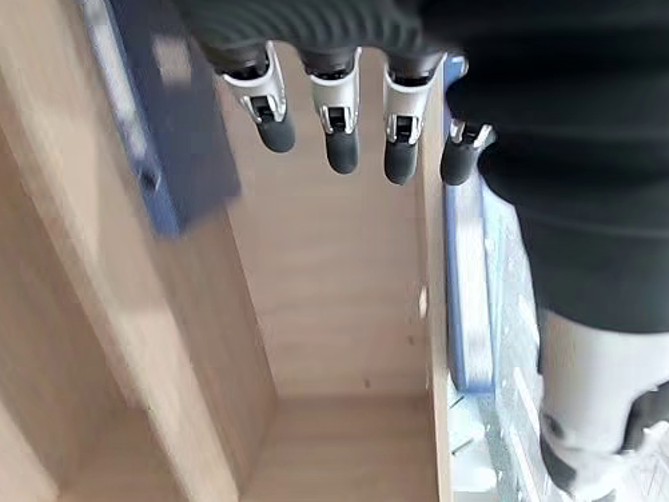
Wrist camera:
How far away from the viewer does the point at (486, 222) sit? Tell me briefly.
From the lens, the point at (486, 222) is about 364 millimetres away.
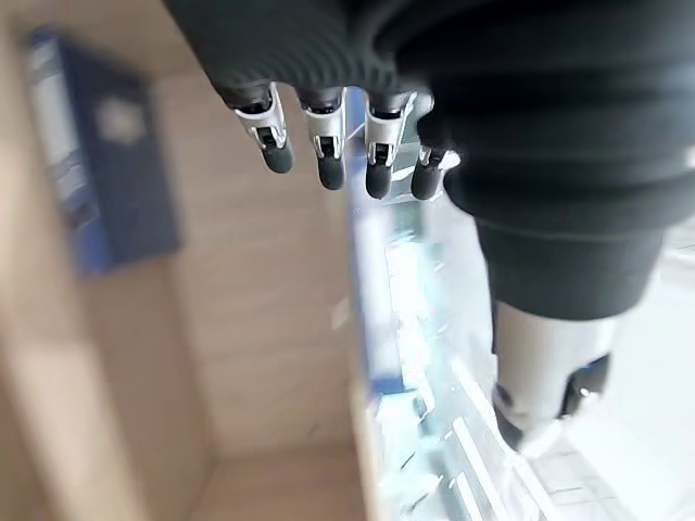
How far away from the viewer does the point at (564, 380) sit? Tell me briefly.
From the lens, the point at (564, 380) is about 83 millimetres away.
